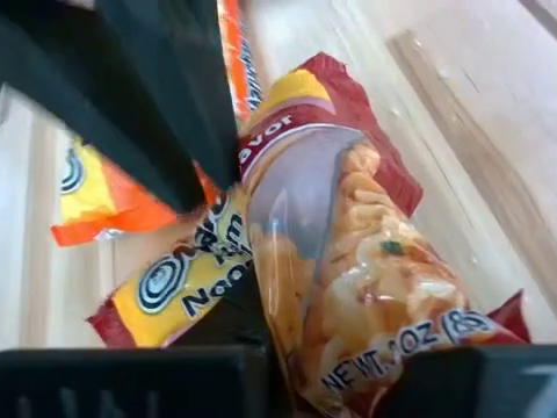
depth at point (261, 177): 8.3 cm
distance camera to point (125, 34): 7.6 cm
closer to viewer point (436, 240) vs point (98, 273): point (436, 240)
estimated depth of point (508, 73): 12.8 cm
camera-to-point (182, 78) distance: 7.9 cm
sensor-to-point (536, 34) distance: 12.8 cm
